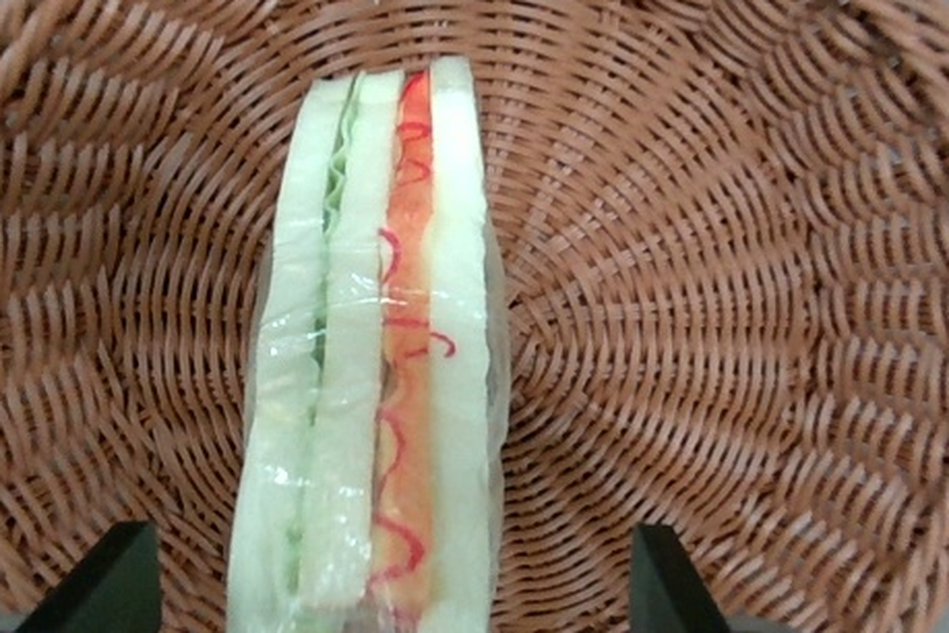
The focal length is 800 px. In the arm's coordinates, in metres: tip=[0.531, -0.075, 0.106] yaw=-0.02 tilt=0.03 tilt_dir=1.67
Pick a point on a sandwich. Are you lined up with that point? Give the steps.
Sandwich: pixel (379, 394)
Where the gripper would land: (401, 536)
Gap right in the picture ≈ -0.003 m
Gap up in the picture ≈ 0.031 m
Picture right, in the arm's axes = (cos(yaw), sin(yaw)) = (cos(-0.02), sin(-0.02)) = (1.000, -0.020)
Picture up, in the arm's axes = (-sin(yaw), cos(yaw)) = (0.020, 1.000)
Move = gap right × picture right + gap up × picture up = -0.003 × (1.000, -0.020) + 0.031 × (0.020, 1.000) = (-0.002, 0.031) m
Goal = tip + move = (0.531, -0.075) + (-0.002, 0.031) = (0.529, -0.044) m
Length of the move = √((-0.002)² + 0.031²) = 0.031 m
Lined up (within 0.02 m)? 0.031 ≥ 0.02, so no
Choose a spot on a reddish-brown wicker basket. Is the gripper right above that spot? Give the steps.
Reddish-brown wicker basket: pixel (766, 272)
Where the gripper would land: (401, 536)
Gap right in the picture ≈ 0.106 m
Gap up in the picture ≈ 0.042 m
Picture right, in the arm's axes = (cos(yaw), sin(yaw)) = (cos(-0.02), sin(-0.02)) = (1.000, -0.020)
Picture up, in the arm's axes = (-sin(yaw), cos(yaw)) = (0.020, 1.000)
Move = gap right × picture right + gap up × picture up = 0.106 × (1.000, -0.020) + 0.042 × (0.020, 1.000) = (0.107, 0.040) m
Goal = tip + move = (0.531, -0.075) + (0.107, 0.040) = (0.638, -0.035) m
Length of the move = √(0.107² + 0.040²) = 0.114 m
Lined up (within 0.02 m)? 0.114 ≥ 0.02, so no
